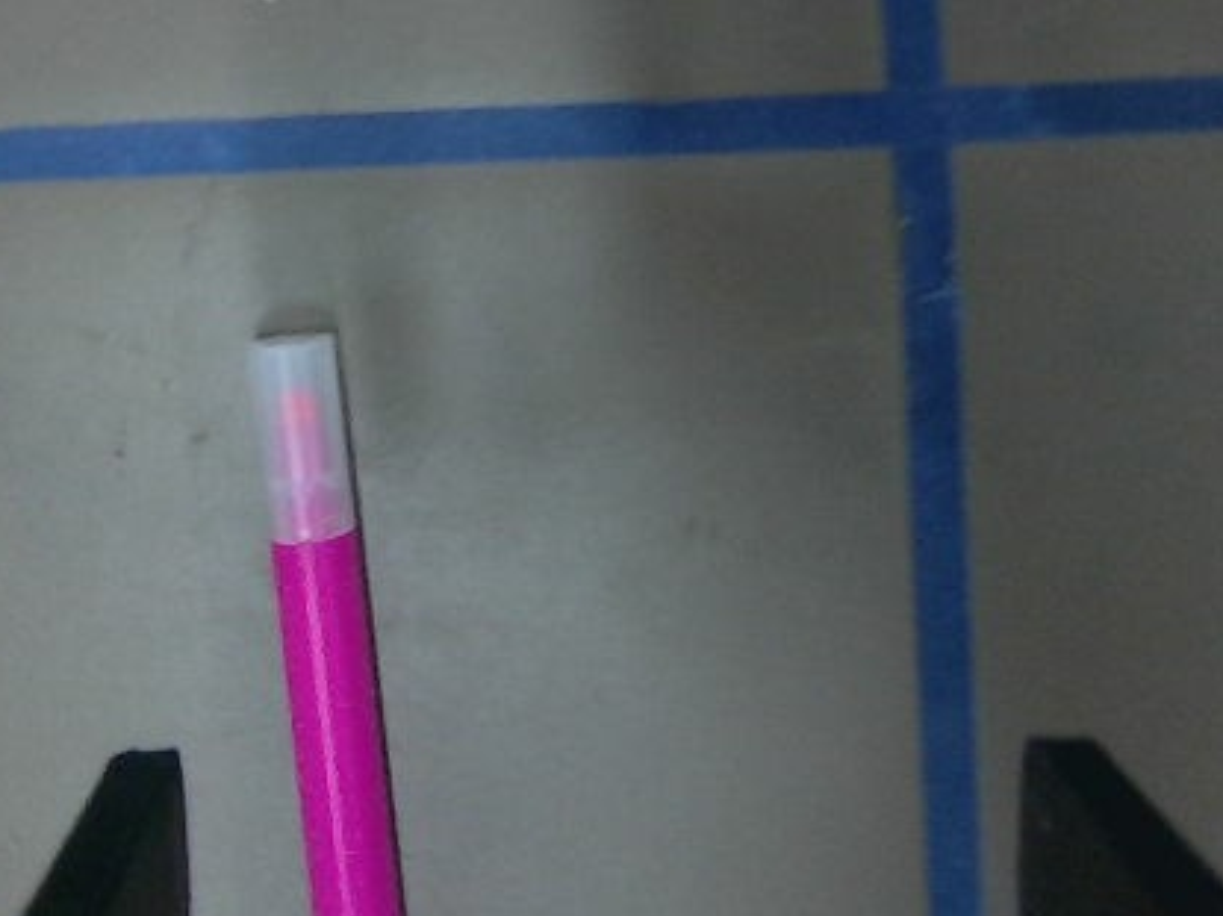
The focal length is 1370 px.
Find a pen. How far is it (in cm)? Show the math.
Pixel: (334, 752)
Edges: (285, 665), (376, 655)
Size in pixels = sqrt((376 - 285)**2 + (665 - 655)**2) = 92 px
Physical size ~ 1.6 cm
Depth = focal length * physical size / size in pixels = 1370 * 1.6 / 92 = 23.8 cm
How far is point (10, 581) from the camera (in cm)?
24.9
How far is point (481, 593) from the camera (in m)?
0.241
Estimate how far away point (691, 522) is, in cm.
23.8
